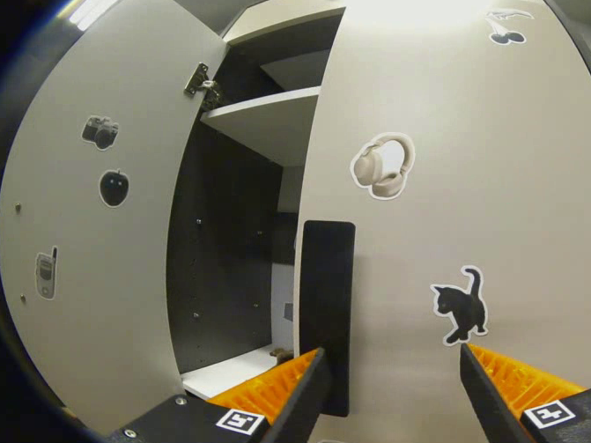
the handle near (x=327, y=315) observed depth (cm)	17
depth diff the surface at (x=269, y=341) - the surface at (x=303, y=272) (cm)	43
distant one of the surface at (x=505, y=75), the surface at (x=516, y=365)	surface at (x=505, y=75)
